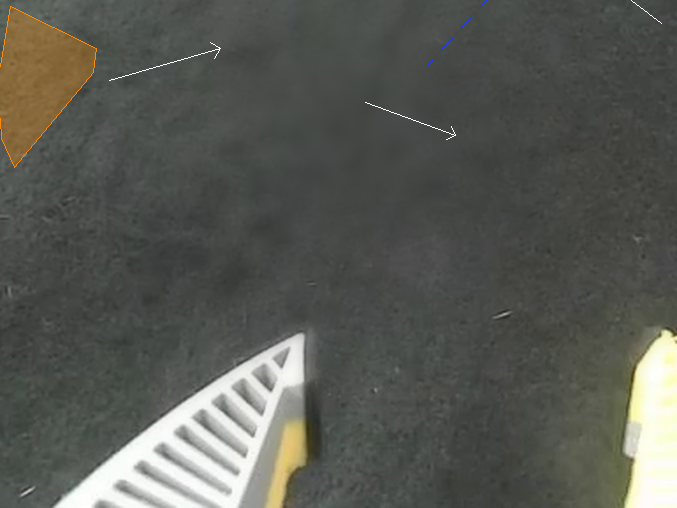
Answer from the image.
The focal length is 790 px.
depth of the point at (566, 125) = 21.9 centimeters
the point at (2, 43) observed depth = 25.3 centimeters
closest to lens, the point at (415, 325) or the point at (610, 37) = The point at (415, 325)
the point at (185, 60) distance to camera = 24.4 centimeters
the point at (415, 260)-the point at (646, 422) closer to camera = The point at (646, 422)
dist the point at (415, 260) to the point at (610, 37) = 9.8 centimeters
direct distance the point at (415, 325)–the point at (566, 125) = 7.5 centimeters
